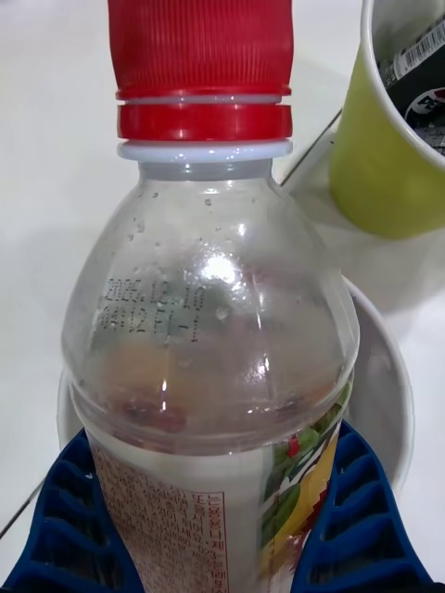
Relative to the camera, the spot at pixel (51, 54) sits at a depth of 0.473 m.
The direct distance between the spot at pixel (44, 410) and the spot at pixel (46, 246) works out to 0.206 m.
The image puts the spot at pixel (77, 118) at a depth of 0.464 m.
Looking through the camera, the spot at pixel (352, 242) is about 0.432 m away.
